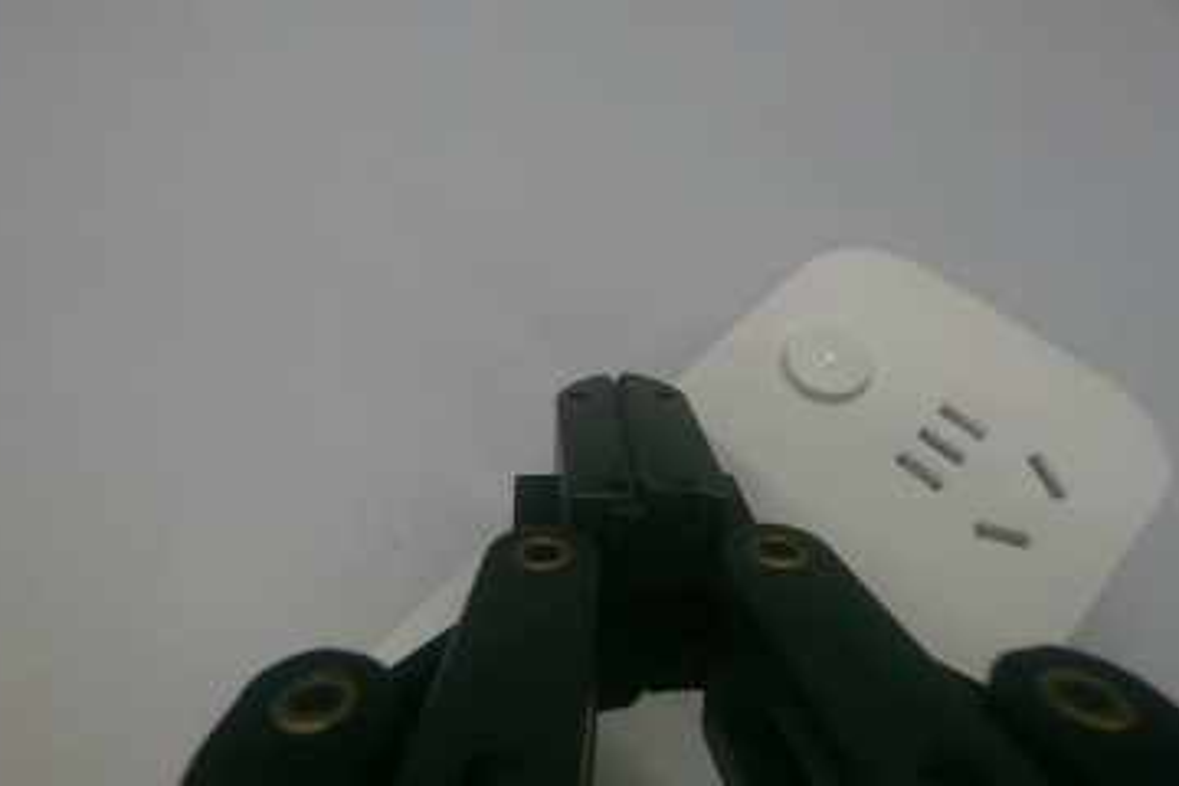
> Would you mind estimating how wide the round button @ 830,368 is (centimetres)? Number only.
1.5
